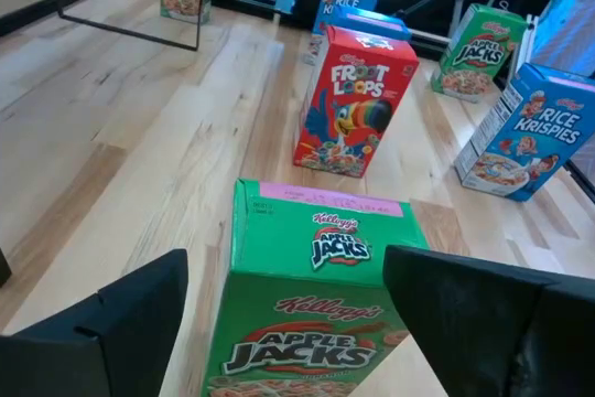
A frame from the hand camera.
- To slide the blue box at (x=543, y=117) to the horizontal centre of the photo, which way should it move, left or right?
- left
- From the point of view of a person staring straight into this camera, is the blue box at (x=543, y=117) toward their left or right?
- left
